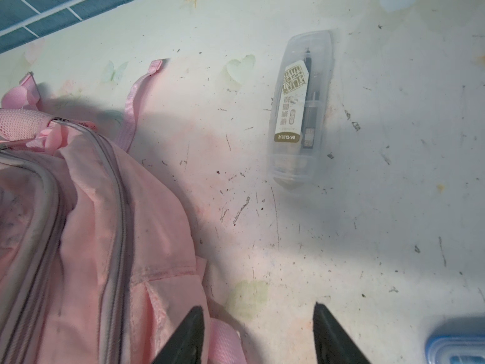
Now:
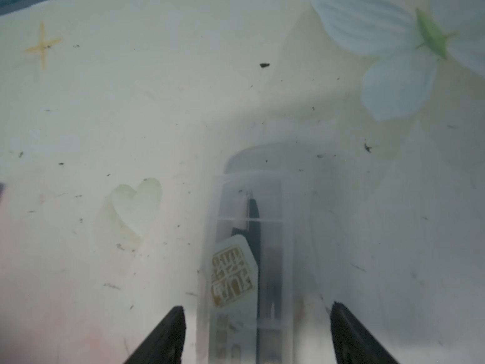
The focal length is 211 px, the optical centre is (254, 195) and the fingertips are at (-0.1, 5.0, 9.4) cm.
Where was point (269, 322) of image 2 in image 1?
[311, 102]
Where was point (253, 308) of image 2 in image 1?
[304, 92]
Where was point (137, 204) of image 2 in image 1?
[240, 68]
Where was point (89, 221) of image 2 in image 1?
[213, 79]
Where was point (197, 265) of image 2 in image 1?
[271, 95]
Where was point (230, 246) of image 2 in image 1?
[295, 65]
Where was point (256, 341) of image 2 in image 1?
[303, 109]
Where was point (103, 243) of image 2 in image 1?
[219, 89]
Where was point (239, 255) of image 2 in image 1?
[299, 69]
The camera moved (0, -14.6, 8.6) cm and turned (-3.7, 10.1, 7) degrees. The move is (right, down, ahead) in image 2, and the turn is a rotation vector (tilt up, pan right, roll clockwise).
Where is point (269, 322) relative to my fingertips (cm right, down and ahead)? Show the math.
Same point in image 1: (311, 102)
Lens distortion: small
Corrected for the turn = (311, 102) rotated by (3.7, -10.1, -7) degrees = (261, 84)
Disparity in y = 84 - 322 = -238 px
Pixels from centre = 84 - 195 = -111 px
Depth = (focal length · move down - pixels from centre · move ahead) / disparity = (211 · (-14.6) - (-111) · 8.6) / (-238) = (-3080.6 - (-954.6)) / (-238) = -2126 / (-238) = 8.9 cm
Right of the camera ≈ 0.6 cm
Down from the camera ≈ 5.0 cm
From the fingertips = (right, down, depth) - fingertips = (0.6, 5.0, 8.9) - (-0.1, 5.0, 9.4) = (0.7, 0.0, -0.5) cm
Between the fingers? yes
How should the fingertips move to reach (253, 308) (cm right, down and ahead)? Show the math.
Same point in image 1: (304, 92)
Lens distortion: small
Corrected for the turn = (304, 92) rotated by (3.7, -10.1, -7) degrees = (253, 74)
Disparity in y = 74 - 308 = -234 px
Pixels from centre = 74 - 195 = -121 px
Depth = (focal length · move down - pixels from centre · move ahead) / disparity = (211 · (-14.6) - (-121) · 8.6) / (-234) = (-3080.6 - (-1040.6)) / (-234) = -2040 / (-234) = 8.7 cm
Right of the camera ≈ 0.0 cm
Down from the camera ≈ 4.3 cm
From the fingertips = (right, down, depth) - fingertips = (0.0, 4.3, 8.7) - (-0.1, 5.0, 9.4) = (0.1, -0.7, -0.7) cm
Between the fingers? yes
